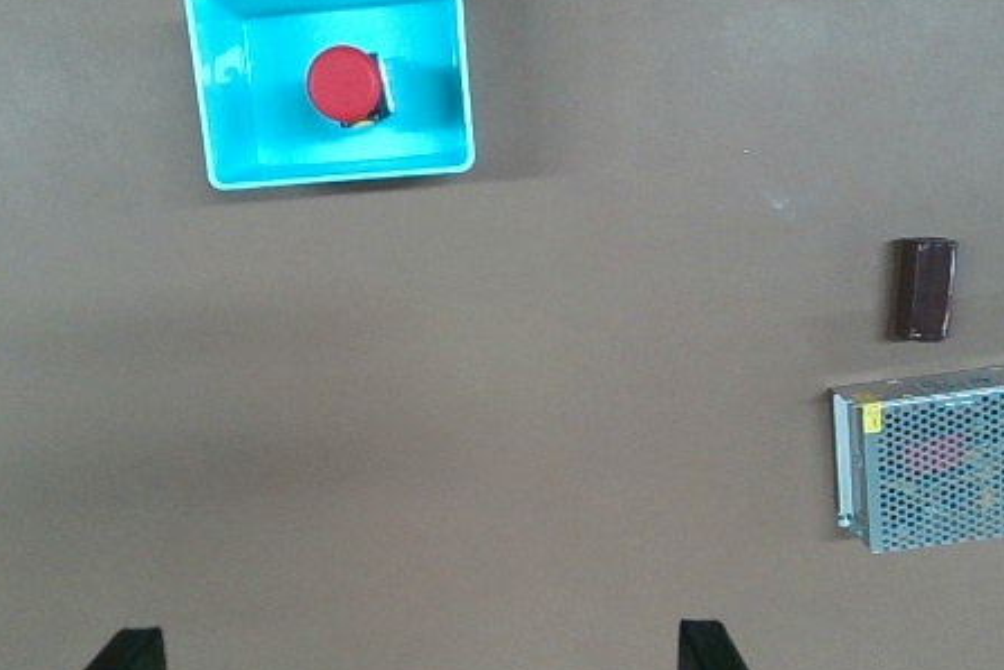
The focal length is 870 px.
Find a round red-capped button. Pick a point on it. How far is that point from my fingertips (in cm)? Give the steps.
Where the fingertips would meet: pixel (427, 645), depth ≈ 16.4 cm
Round red-capped button: pixel (344, 84), depth ≈ 45.0 cm
Forward = object depth − fingertip depth = 45.0 − 16.4 = 28.6 cm
Right of the fingertips ≈ -6.1 cm
Down from the fingertips ≈ -18.3 cm
Total distance = √(forward² + right² + down²) = √(28.6² + (-6.1)² + (-18.3)²) = 34.5 cm
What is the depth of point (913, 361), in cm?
55.4
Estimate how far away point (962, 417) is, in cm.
52.5
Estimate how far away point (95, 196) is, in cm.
53.9
